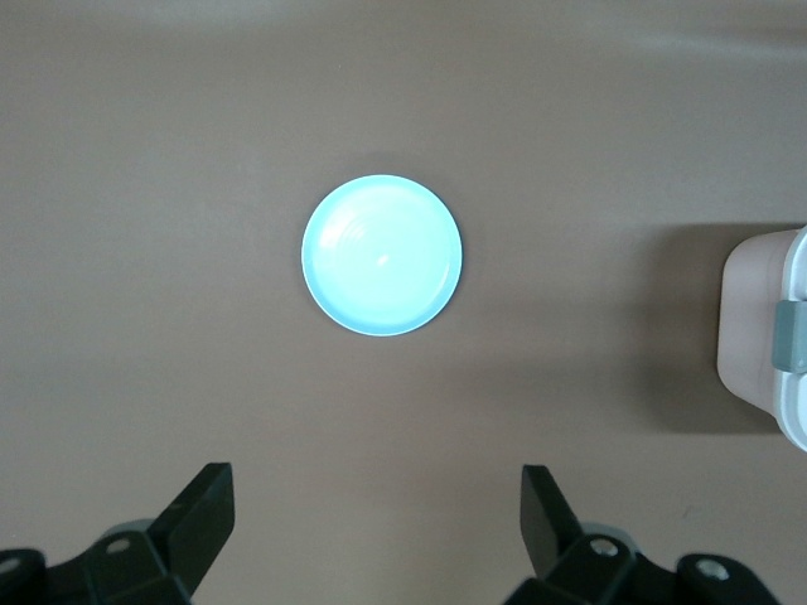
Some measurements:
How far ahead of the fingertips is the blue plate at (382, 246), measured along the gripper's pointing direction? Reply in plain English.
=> 16.7 in in the pointing direction.
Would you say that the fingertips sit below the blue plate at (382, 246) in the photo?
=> Yes.
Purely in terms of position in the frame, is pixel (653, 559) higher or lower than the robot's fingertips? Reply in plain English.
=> In the frame, pixel (653, 559) appears lower than the robot's fingertips.
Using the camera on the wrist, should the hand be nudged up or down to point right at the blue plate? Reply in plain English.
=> Up, in its own frame.
